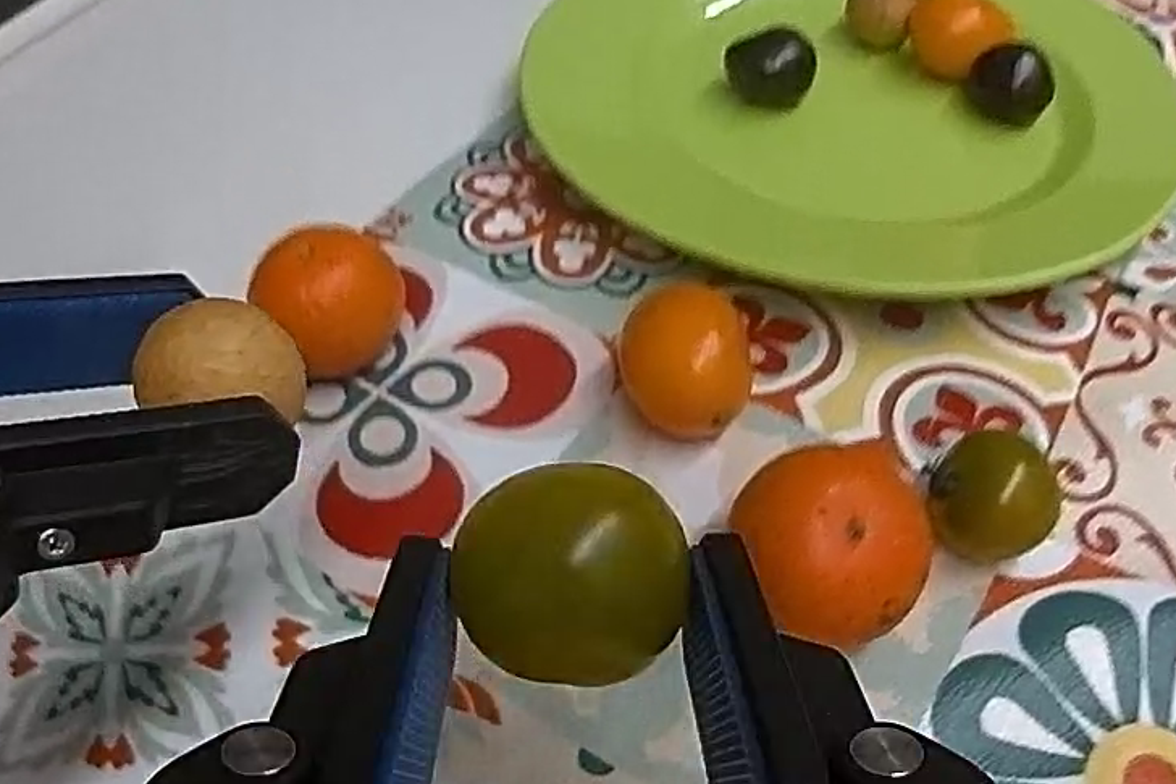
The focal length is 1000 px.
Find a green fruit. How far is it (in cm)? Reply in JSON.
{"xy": [567, 569], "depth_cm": 10.5}
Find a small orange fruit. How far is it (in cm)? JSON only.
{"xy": [827, 519], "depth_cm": 16.9}
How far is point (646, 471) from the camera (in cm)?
21.8
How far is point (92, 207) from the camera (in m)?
0.314
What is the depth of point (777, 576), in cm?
16.8
